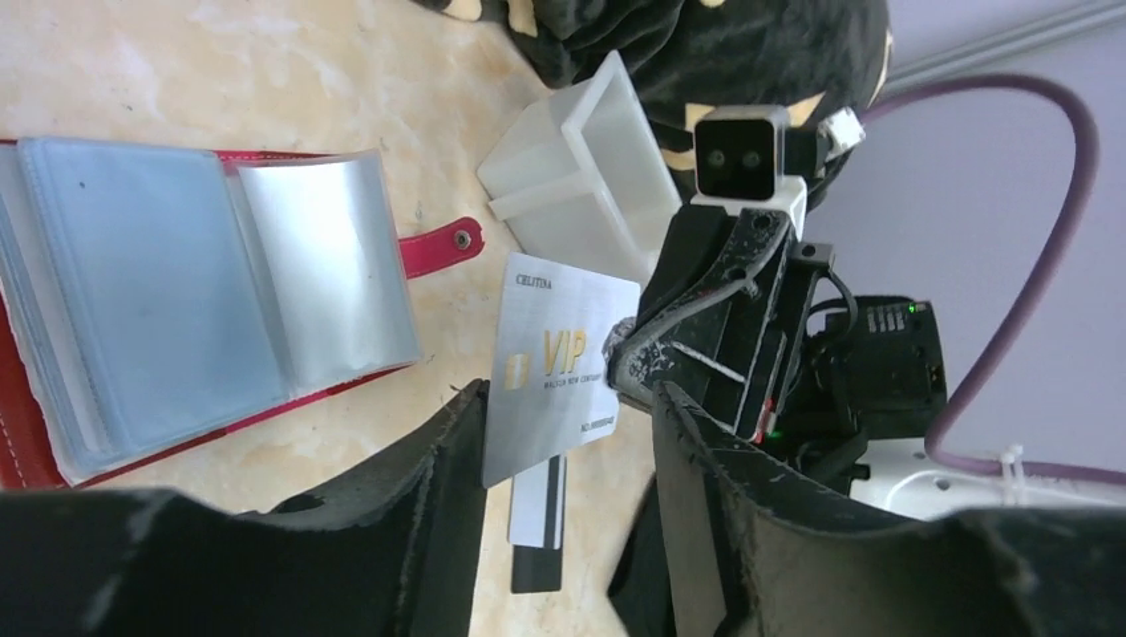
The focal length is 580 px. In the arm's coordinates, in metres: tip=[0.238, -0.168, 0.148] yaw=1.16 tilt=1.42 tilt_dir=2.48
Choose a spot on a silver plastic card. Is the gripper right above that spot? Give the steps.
Silver plastic card: at (564, 365)
Spot straight below the gripper: (542, 398)
Offset right in the picture ≈ 0.007 m
Offset up in the picture ≈ 0.011 m
Picture right, in the arm's axes = (cos(yaw), sin(yaw)) = (cos(1.16), sin(1.16)) = (0.399, 0.917)
Picture up, in the arm's axes = (-sin(yaw), cos(yaw)) = (-0.917, 0.399)
Move = offset right × picture right + offset up × picture up = 0.007 × (0.399, 0.917) + 0.011 × (-0.917, 0.399) = (-0.007, 0.011) m
Goal = tip + move = (0.238, -0.168) + (-0.007, 0.011) = (0.231, -0.157) m
Length of the move = √((-0.007)² + 0.011²) = 0.013 m
Lined up (within 0.02 m)? 0.013 < 0.02, so yes
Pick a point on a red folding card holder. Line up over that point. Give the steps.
Red folding card holder: at (160, 305)
Spot straight below the gripper: (542, 398)
Offset right in the picture ≈ -0.053 m
Offset up in the picture ≈ 0.034 m
Picture right, in the arm's axes = (cos(yaw), sin(yaw)) = (cos(1.16), sin(1.16)) = (0.399, 0.917)
Picture up, in the arm's axes = (-sin(yaw), cos(yaw)) = (-0.917, 0.399)
Move = offset right × picture right + offset up × picture up = -0.053 × (0.399, 0.917) + 0.034 × (-0.917, 0.399) = (-0.052, -0.035) m
Goal = tip + move = (0.238, -0.168) + (-0.052, -0.035) = (0.186, -0.203) m
Length of the move = √((-0.052)² + (-0.035)²) = 0.063 m
Already lined up (within 0.02 m)? 0.063 ≥ 0.02, so no
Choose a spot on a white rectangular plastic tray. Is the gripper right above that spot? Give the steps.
White rectangular plastic tray: at (584, 173)
Spot straight below the gripper: (542, 398)
Offset right in the picture ≈ 0.109 m
Offset up in the picture ≈ 0.165 m
Picture right, in the arm's axes = (cos(yaw), sin(yaw)) = (cos(1.16), sin(1.16)) = (0.399, 0.917)
Picture up, in the arm's axes = (-sin(yaw), cos(yaw)) = (-0.917, 0.399)
Move = offset right × picture right + offset up × picture up = 0.109 × (0.399, 0.917) + 0.165 × (-0.917, 0.399) = (-0.108, 0.166) m
Goal = tip + move = (0.238, -0.168) + (-0.108, 0.166) = (0.130, -0.002) m
Length of the move = √((-0.108)² + 0.166²) = 0.198 m
Lined up (within 0.02 m)? 0.198 ≥ 0.02, so no
